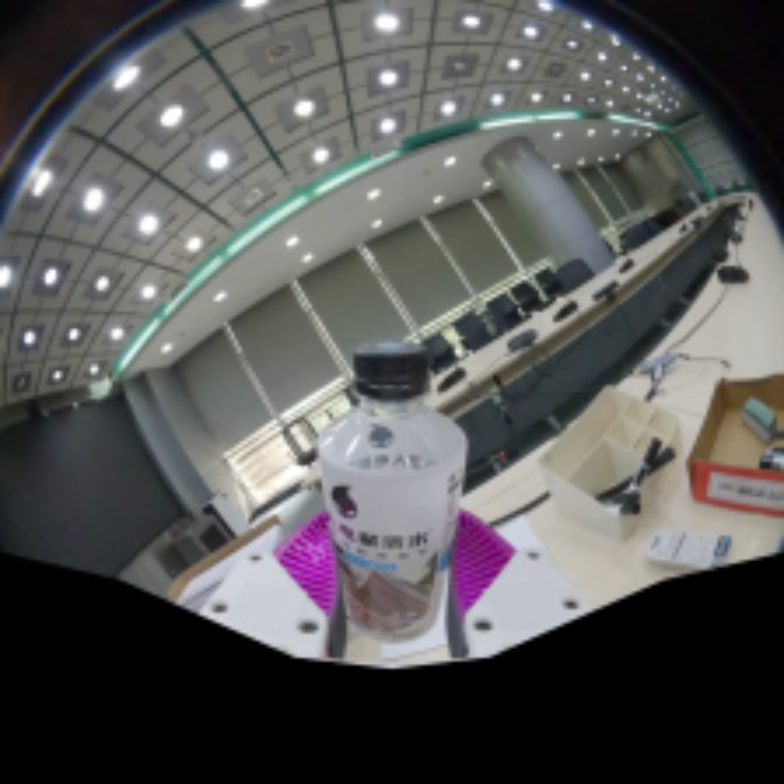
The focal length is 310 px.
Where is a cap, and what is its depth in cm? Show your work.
Position in the image: (386, 365)
Opposite edges: (392, 344), (392, 400)
Size in the image = 400 − 344 = 56 px
Physical size ≈ 1.7 cm
Depth = focal length × physical size / size in the image = 310 × 1.7 / 56 = 9.4 cm
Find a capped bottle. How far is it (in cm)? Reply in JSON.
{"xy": [383, 491], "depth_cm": 8.6}
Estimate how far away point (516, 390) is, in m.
1.867
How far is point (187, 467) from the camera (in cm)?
375.7
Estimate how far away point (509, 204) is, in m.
5.366
